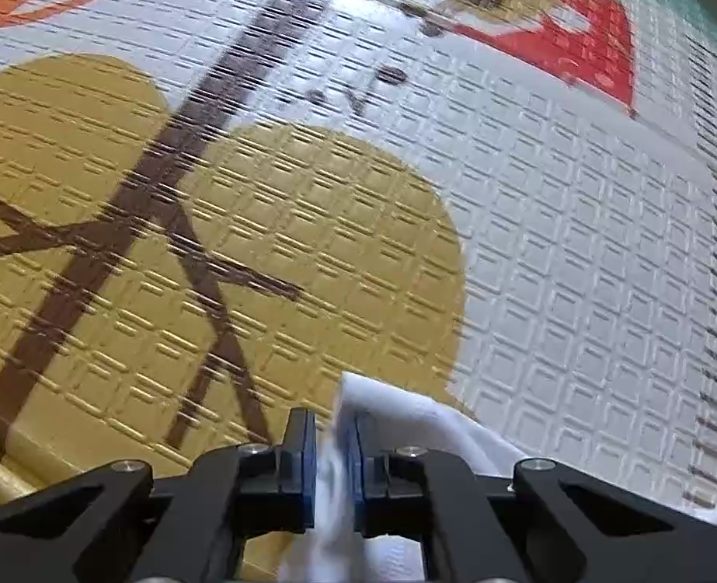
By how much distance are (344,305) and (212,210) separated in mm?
60

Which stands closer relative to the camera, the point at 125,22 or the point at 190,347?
the point at 190,347

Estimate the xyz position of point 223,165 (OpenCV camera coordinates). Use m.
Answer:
(-0.052, -0.049, 0.218)

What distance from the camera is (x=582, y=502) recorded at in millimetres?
82

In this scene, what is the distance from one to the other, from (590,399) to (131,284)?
16.8cm

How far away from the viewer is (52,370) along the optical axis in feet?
0.561

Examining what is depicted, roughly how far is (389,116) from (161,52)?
0.364 feet

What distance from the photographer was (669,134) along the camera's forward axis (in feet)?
0.942

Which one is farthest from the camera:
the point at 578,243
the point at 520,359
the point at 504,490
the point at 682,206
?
the point at 682,206

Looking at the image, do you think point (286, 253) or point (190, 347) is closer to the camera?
point (190, 347)

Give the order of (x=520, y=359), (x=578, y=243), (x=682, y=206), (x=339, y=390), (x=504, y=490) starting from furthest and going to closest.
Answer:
(x=682, y=206) > (x=578, y=243) > (x=520, y=359) > (x=339, y=390) > (x=504, y=490)

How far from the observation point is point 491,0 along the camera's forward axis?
1.029 feet

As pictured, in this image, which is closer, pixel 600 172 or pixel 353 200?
pixel 353 200

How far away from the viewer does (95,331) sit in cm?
18.0

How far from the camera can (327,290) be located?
199 millimetres

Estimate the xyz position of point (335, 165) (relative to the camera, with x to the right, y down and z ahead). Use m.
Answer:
(-0.009, -0.049, 0.225)

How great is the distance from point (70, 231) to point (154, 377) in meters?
0.068

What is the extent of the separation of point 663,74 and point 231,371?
1.061 feet

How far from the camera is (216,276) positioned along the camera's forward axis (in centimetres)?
19.5

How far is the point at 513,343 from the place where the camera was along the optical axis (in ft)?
0.663

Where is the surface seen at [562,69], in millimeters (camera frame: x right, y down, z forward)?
(114, -121, 291)

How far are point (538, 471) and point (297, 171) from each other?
160 millimetres

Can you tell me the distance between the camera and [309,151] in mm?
227
